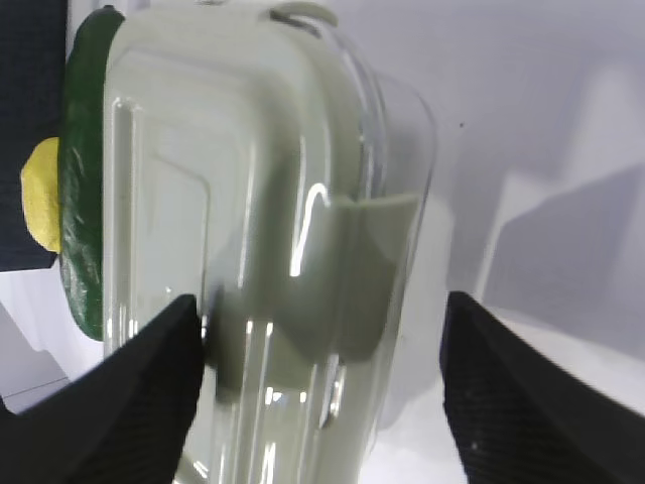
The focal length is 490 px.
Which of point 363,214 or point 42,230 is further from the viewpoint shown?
point 42,230

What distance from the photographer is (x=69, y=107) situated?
0.793ft

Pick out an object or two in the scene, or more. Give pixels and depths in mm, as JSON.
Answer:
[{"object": "lunch box", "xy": [263, 232], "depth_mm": 93}]

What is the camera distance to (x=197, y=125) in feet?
0.341

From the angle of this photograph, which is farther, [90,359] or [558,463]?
[90,359]

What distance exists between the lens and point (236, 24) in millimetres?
102

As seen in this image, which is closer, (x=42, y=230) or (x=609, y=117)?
(x=609, y=117)

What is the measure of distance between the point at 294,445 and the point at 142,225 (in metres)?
0.068

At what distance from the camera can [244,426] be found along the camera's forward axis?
0.352ft

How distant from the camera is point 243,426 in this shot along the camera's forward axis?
107 millimetres

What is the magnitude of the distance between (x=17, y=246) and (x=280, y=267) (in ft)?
1.133

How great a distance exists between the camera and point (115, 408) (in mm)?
73

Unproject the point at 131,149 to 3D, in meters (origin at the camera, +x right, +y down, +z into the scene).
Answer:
(-0.051, -0.019, 0.130)

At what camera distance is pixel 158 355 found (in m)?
0.089

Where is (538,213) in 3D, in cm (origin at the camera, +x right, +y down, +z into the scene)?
(5.4, -0.3, 12.5)

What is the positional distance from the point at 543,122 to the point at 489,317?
51mm

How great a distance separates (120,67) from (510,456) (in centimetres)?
12.0

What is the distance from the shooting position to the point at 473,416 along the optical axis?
9.8 cm
